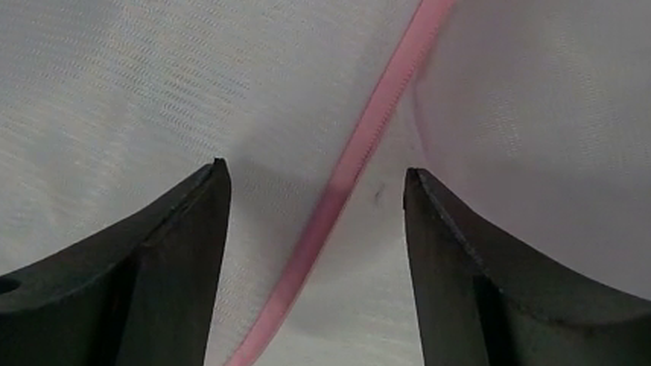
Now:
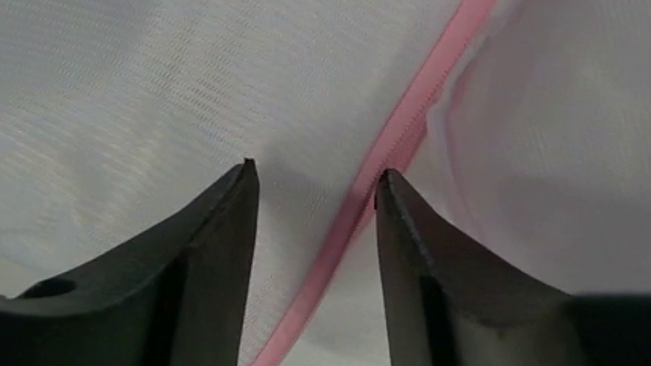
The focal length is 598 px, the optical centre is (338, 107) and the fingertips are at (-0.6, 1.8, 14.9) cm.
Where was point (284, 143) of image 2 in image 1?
[261, 131]
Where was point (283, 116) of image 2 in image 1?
[259, 103]
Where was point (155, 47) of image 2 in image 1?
[121, 40]
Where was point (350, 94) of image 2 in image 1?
[327, 79]
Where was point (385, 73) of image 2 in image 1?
[360, 56]
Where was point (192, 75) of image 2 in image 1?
[160, 66]
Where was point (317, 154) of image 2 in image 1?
[295, 144]
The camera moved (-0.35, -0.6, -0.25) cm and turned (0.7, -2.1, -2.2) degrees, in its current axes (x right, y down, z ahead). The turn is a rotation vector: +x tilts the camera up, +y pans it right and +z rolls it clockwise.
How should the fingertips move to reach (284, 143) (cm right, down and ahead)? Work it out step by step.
Match in image 1: (261, 131)
Lens distortion: small
With the camera's turn undone = (261, 131) rotated by (-0.7, 2.1, 2.2) degrees = (282, 136)
Disparity in y = 136 - 143 = -7 px, too small to triangulate
Estimated depth ≈ 14.3 cm
Right of the camera = (x - centre x) × depth / focal length = (284 - 338) × 14.3 / 598 = -1.3 cm
Down from the camera = (y - centre y) × depth / focal length = (143 - 107) × 14.3 / 598 = 0.9 cm
Offset = (right, down, depth) - fingertips = (-1.3, 0.9, 14.3) - (-0.6, 1.8, 14.9) = (-0.7, -0.9, -0.6) cm
Is that point where the fingertips would close? maybe
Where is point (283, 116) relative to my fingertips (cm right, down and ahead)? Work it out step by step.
Match in image 1: (259, 103)
Lens distortion: small
With the camera's turn undone = (259, 103) rotated by (-0.7, 2.1, 2.2) degrees = (281, 108)
Disparity in y = 108 - 116 = -8 px, too small to triangulate
Estimated depth ≈ 14.1 cm
Right of the camera = (x - centre x) × depth / focal length = (283 - 338) × 14.1 / 598 = -1.3 cm
Down from the camera = (y - centre y) × depth / focal length = (116 - 107) × 14.1 / 598 = 0.2 cm
Offset = (right, down, depth) - fingertips = (-1.3, 0.2, 14.1) - (-0.6, 1.8, 14.9) = (-0.7, -1.6, -0.8) cm
Is that point where the fingertips would close? maybe
